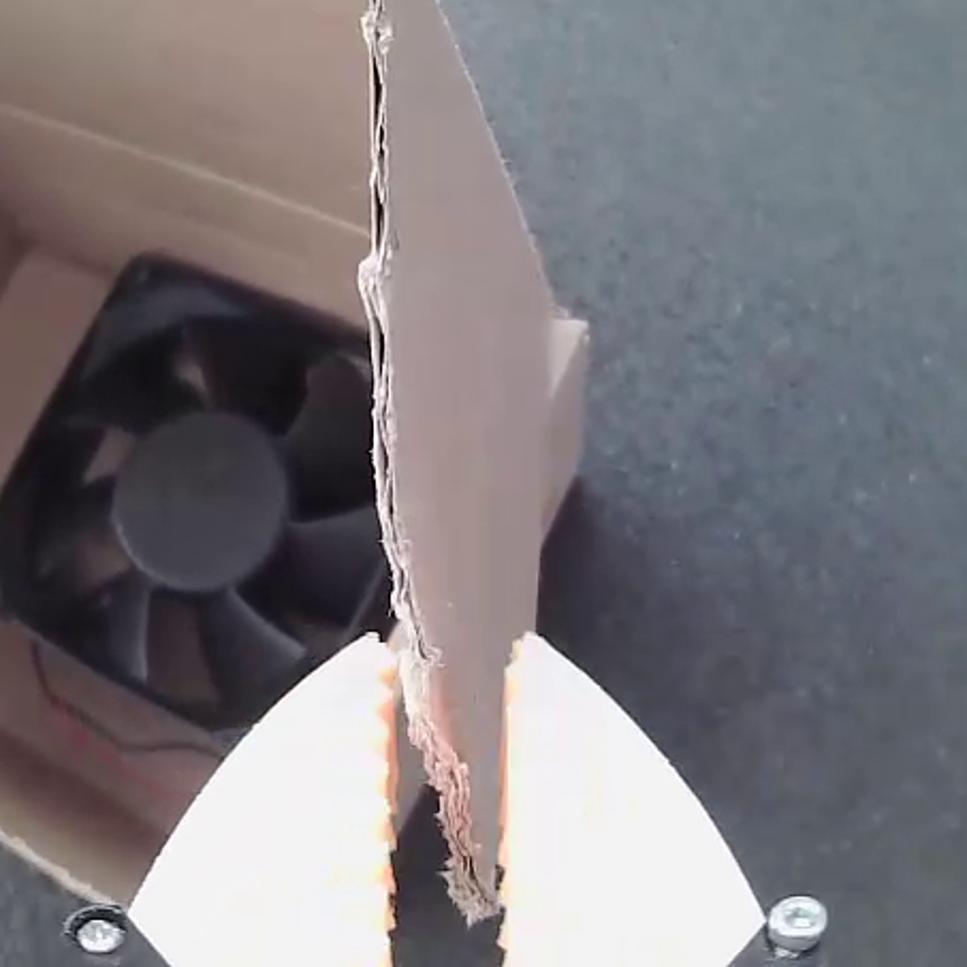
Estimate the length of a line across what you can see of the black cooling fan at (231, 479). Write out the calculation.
True size ≈ 9.4 cm
Opposite edges: (125, 683), (317, 316)
Size in pixels = √((317 - 125)² + (683 - 316)²) = 414 px
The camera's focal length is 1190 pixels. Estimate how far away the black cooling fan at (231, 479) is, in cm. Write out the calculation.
Distance = focal length × true size / size in pixels = 1190 × 9.4 / 414 = 27.0 cm
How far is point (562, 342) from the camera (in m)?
0.209
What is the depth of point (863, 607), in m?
0.266
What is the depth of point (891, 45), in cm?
31.3
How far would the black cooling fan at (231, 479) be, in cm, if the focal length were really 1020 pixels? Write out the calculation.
Distance = focal length × true size / size in pixels = 1020 × 9.4 / 414 = 23.2 cm
